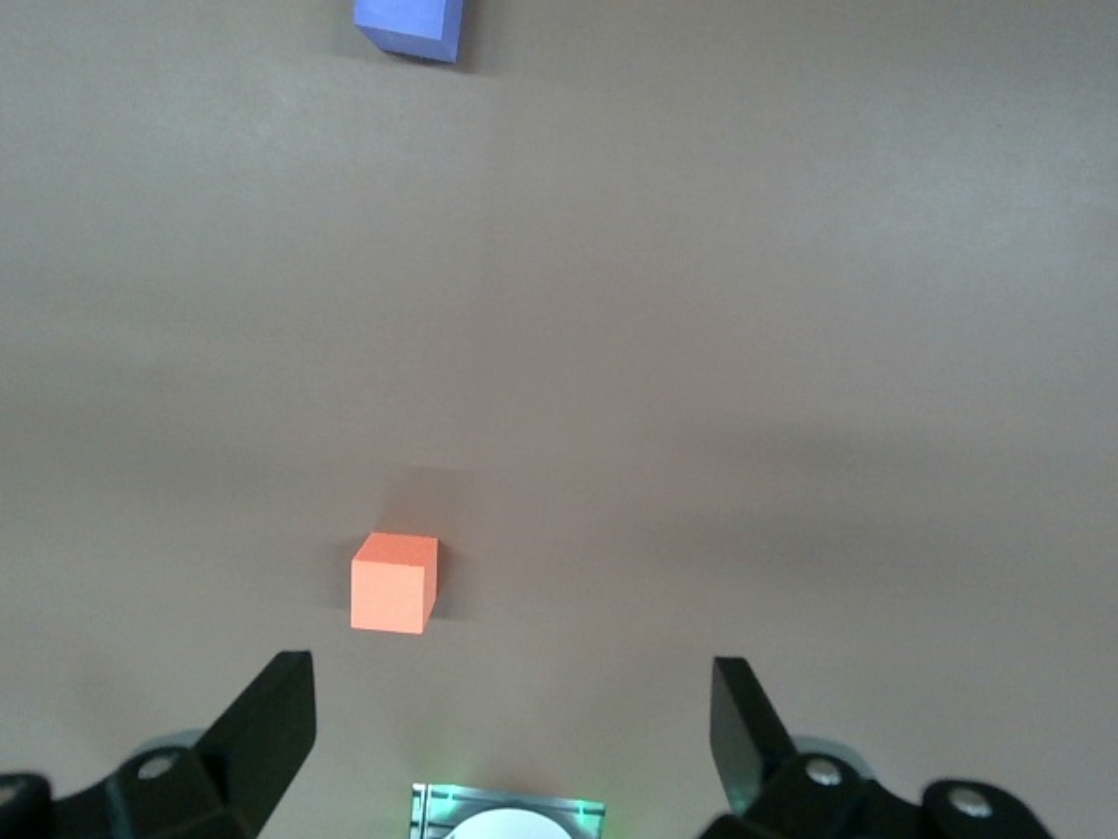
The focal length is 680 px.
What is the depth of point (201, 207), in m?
0.537
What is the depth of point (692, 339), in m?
0.562
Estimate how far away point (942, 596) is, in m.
0.619
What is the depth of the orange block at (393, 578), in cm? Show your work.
Real span ≈ 8.2 cm
Edges: (391, 630), (395, 534)
Apparent span = √((395 − 391)² + (630 − 534)²) = 96 px
Distance = focal length × real span / apparent span = 680 × 8.2 / 96 = 58.1 cm
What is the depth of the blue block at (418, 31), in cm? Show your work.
Real span ≈ 6.5 cm
Edges: (362, 31), (458, 31)
Apparent span = 458 − 362 = 96 px
Distance = focal length × real span / apparent span = 680 × 6.5 / 96 = 46.0 cm
